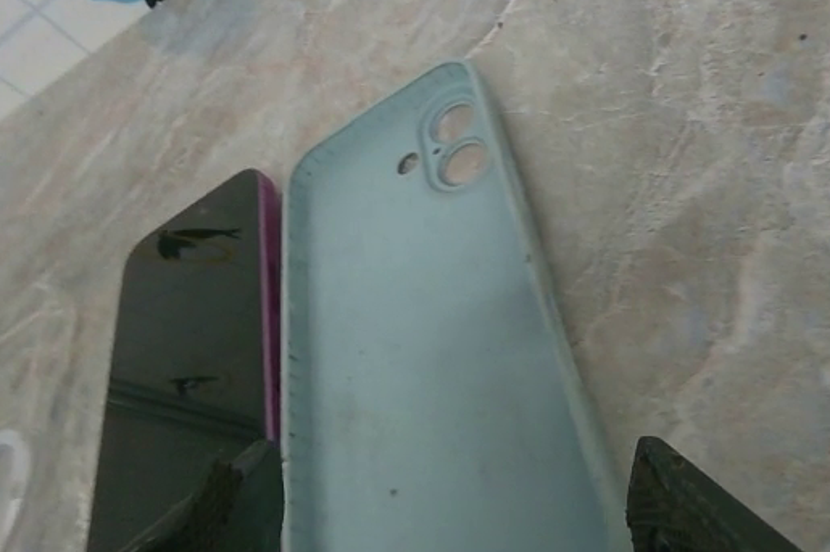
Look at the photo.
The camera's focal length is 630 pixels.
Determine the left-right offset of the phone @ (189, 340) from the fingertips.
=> Left 8.2 cm
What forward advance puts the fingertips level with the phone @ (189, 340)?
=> About 8.9 cm
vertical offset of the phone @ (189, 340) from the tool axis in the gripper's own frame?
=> Down 3.8 cm
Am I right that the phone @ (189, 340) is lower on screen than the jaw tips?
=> No
